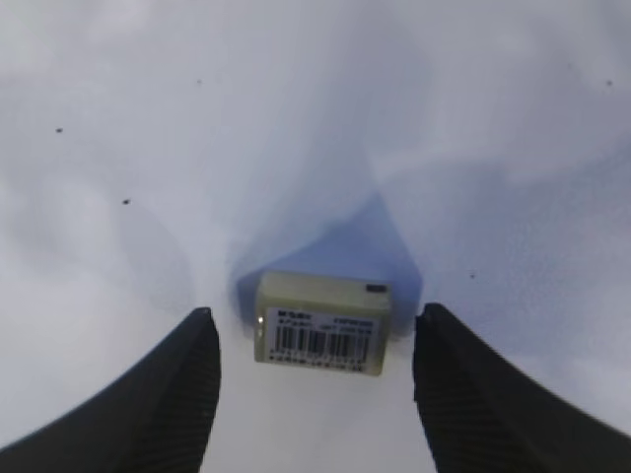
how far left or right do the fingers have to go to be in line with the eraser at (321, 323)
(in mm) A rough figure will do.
2 millimeters to the right
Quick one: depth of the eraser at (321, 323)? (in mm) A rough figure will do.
116 millimeters
